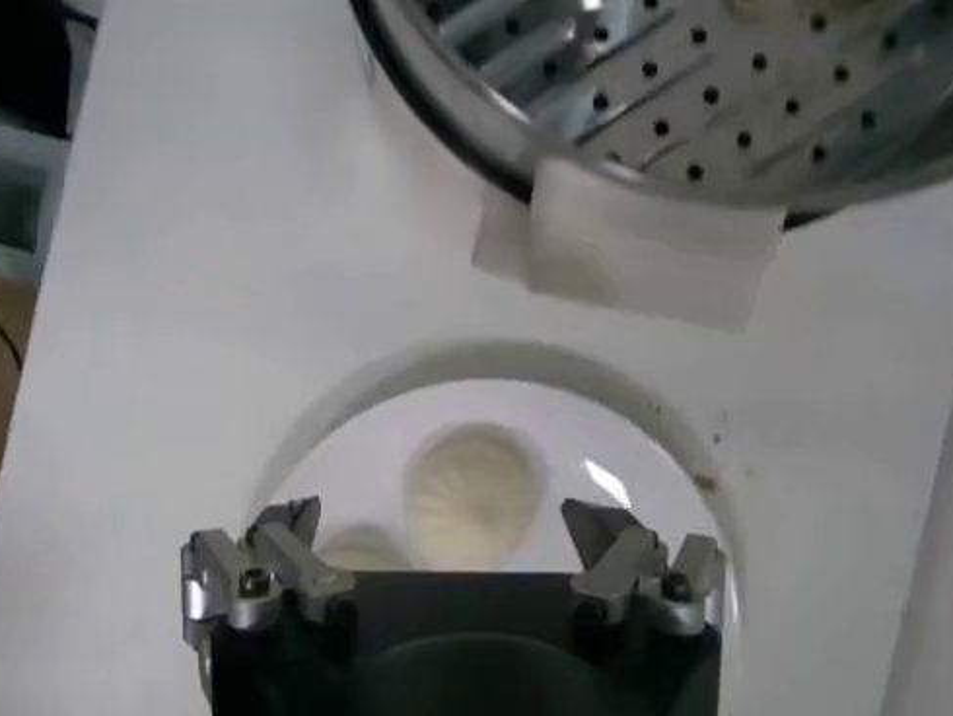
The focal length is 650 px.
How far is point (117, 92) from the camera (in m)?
0.411
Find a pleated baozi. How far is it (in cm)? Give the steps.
Position in the image: (471, 493)
Endpoints: (403, 496), (539, 496)
Size in the image = 539 - 403 = 136 px
Actual size ≈ 8.5 cm
Depth = focal length × actual size / size in the image = 650 × 8.5 / 136 = 40.6 cm
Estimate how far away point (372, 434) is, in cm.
38.9
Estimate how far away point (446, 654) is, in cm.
13.7
